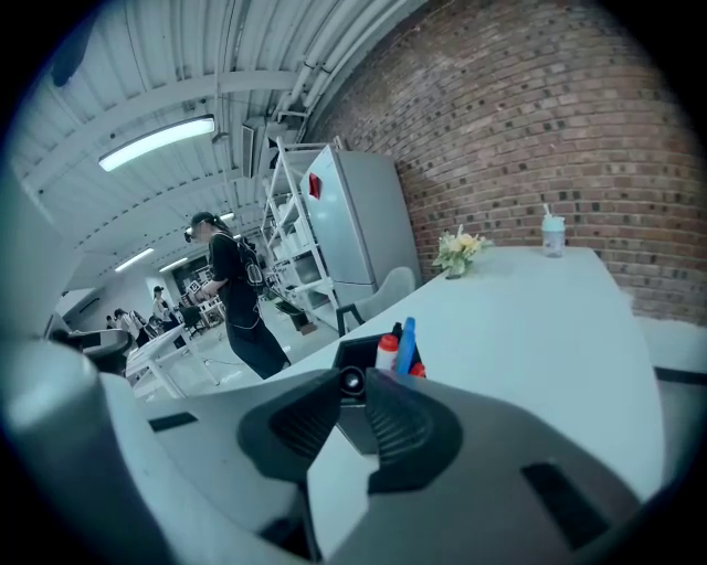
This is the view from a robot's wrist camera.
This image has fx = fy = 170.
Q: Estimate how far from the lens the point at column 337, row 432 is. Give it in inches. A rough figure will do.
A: 8
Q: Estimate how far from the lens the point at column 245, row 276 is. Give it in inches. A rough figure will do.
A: 42
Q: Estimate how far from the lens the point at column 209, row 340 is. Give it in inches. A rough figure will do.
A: 113
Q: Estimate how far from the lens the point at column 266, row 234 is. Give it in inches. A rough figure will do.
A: 141
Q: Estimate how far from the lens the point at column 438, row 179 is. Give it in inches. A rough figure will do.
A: 37
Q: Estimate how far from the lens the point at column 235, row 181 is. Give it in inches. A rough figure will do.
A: 102
